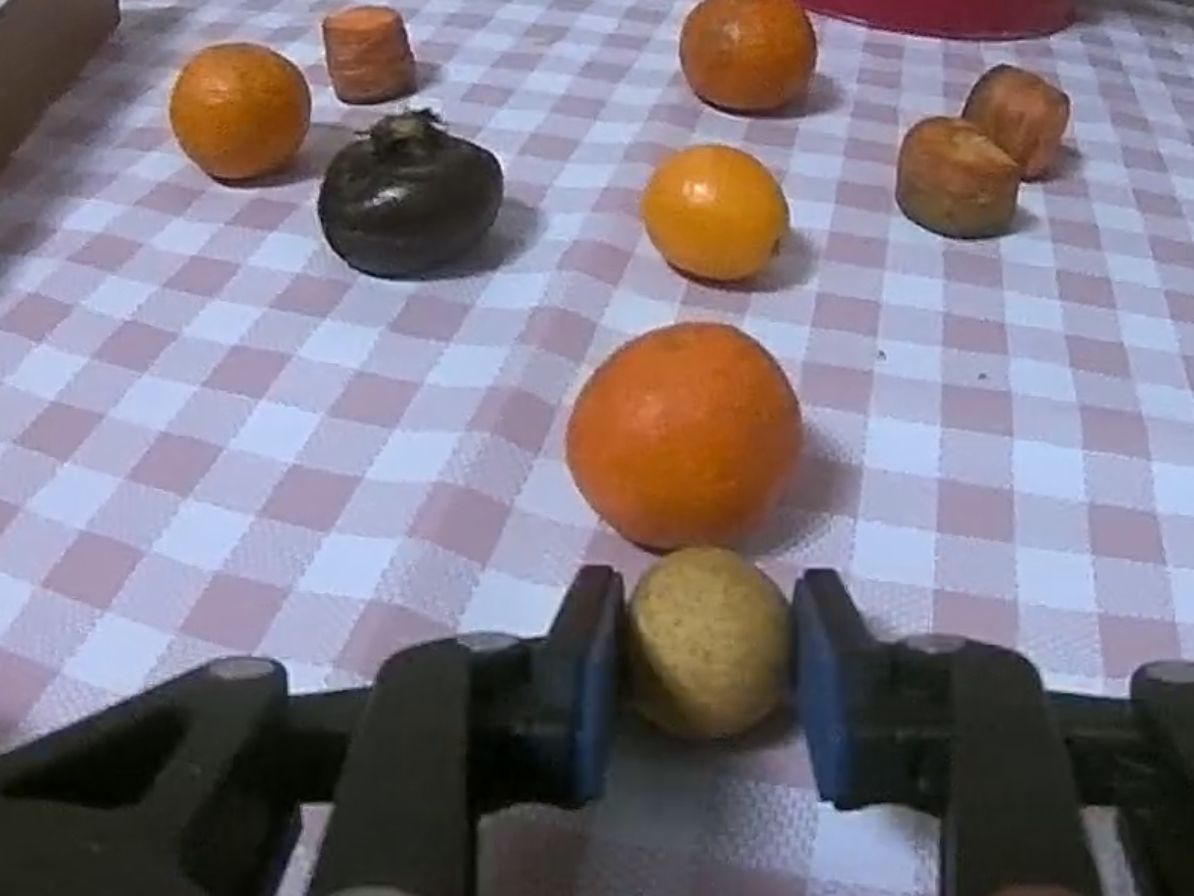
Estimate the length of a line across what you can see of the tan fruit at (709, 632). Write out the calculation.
True span ≈ 2.4 cm
Edge pixels: (709, 548), (709, 740)
Apparent span = 740 - 548 = 192 px
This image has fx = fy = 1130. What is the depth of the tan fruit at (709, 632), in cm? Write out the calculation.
Distance = focal length * true span / apparent span = 1130 * 2.4 / 192 = 14.1 cm
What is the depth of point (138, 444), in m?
0.20
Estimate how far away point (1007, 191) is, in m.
0.29
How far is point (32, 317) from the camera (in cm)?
22.9
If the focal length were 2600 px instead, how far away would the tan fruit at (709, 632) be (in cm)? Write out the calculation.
Distance = focal length * true span / apparent span = 2600 * 2.4 / 192 = 32.5 cm
